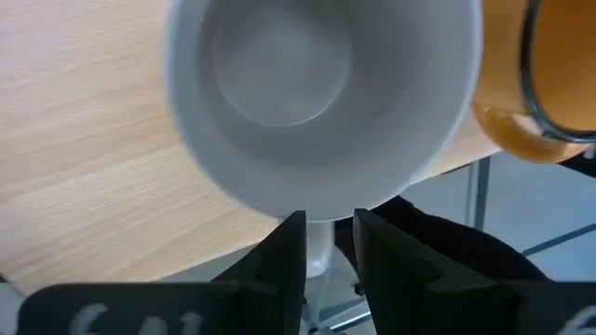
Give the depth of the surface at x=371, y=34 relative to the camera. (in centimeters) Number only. 15.2
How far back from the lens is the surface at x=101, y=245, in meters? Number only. 0.193
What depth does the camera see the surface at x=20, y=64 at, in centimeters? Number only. 14.5
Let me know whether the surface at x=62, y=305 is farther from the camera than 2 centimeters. yes
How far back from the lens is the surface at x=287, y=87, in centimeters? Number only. 17.8
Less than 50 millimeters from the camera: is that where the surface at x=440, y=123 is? no
